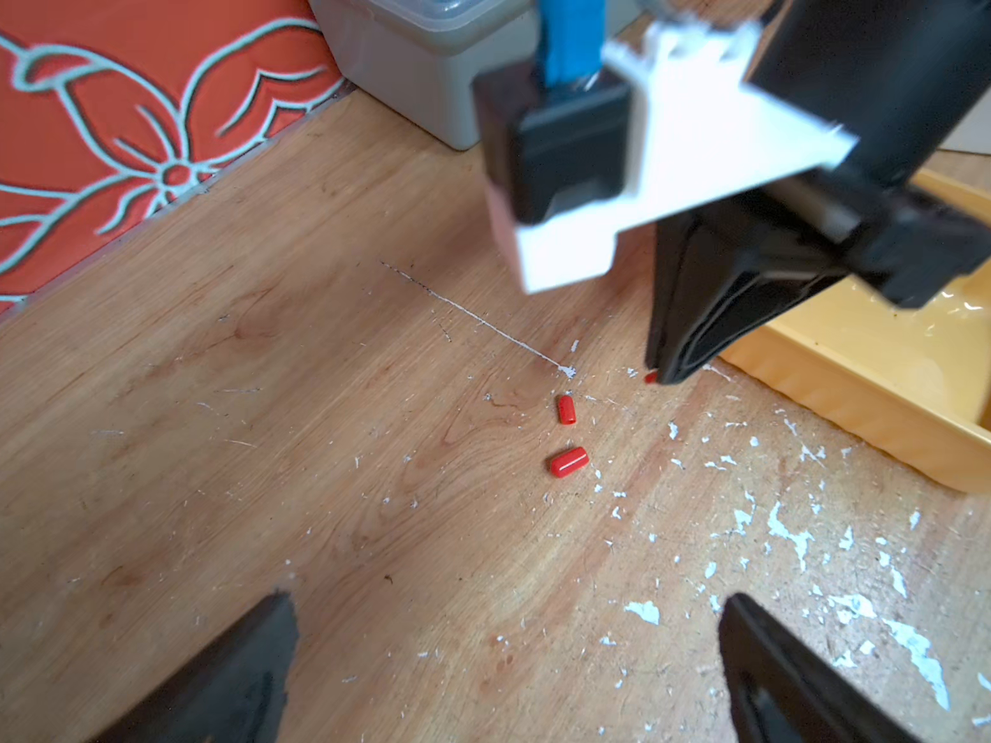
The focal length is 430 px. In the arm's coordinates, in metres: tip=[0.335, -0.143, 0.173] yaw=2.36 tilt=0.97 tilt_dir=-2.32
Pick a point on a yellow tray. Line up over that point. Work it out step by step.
Yellow tray: at (968, 384)
Spot straight below the gripper: (516, 619)
Error right in the picture ≈ 0.297 m
Error up in the picture ≈ 0.123 m
Picture right, in the arm's axes = (cos(yaw), sin(yaw)) = (cos(2.36), sin(2.36)) = (-0.710, 0.704)
Picture up, in the arm's axes = (-sin(yaw), cos(yaw)) = (-0.704, -0.710)
Move = error right × picture right + error up × picture up = 0.297 × (-0.710, 0.704) + 0.123 × (-0.704, -0.710) = (-0.297, 0.122) m
Target = tip + move = (0.335, -0.143) + (-0.297, 0.122) = (0.038, -0.021) m
Length of the move = √((-0.297)² + 0.122²) = 0.321 m
Lined up before moving (within 0.02 m)? 0.321 ≥ 0.02, so no
